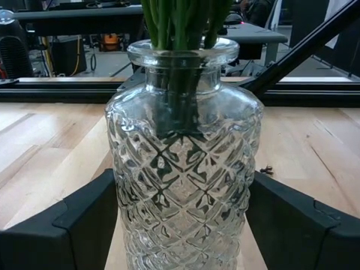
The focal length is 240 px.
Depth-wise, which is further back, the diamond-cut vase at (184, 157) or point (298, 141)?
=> point (298, 141)
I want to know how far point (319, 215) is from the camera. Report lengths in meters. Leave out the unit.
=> 0.068
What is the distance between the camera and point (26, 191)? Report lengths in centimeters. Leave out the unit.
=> 21.1
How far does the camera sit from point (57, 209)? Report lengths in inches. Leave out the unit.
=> 2.6
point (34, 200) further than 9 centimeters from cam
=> yes
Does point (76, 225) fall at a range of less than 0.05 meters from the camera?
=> no
